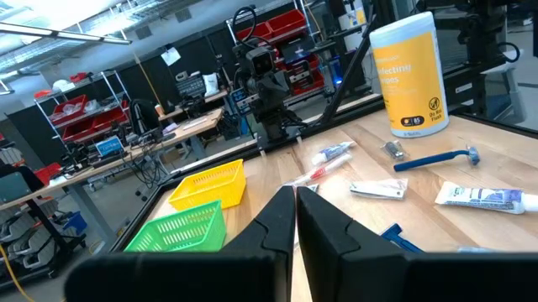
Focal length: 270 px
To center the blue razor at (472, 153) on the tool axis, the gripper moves 27.5 cm to the right and 7.6 cm down.
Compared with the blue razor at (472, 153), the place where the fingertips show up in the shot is lower.
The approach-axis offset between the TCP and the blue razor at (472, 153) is 26.5 cm.
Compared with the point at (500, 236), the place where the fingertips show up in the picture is higher.
